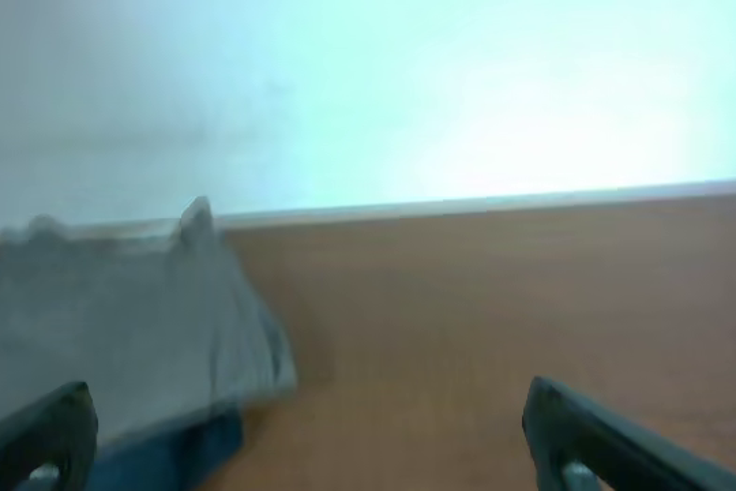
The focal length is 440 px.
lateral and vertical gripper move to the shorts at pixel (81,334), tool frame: left: 16 centimeters; down: 12 centimeters
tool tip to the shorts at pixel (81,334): 27 centimeters
